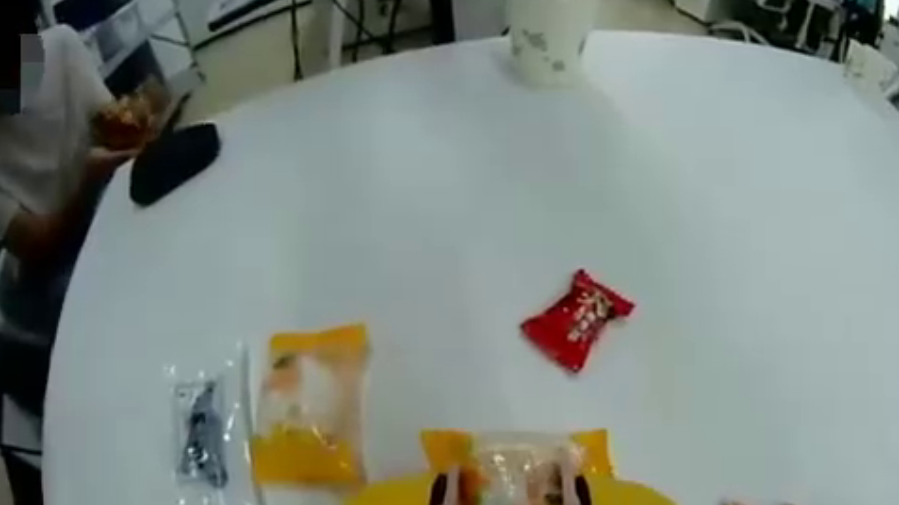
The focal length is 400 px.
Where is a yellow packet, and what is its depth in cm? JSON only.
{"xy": [310, 400], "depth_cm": 13.4}
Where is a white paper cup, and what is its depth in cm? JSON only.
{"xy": [553, 12], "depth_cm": 23.2}
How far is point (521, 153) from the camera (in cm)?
24.1
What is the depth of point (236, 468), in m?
0.12
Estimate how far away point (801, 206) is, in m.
0.23
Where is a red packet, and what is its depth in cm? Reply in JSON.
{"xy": [566, 332], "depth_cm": 16.5}
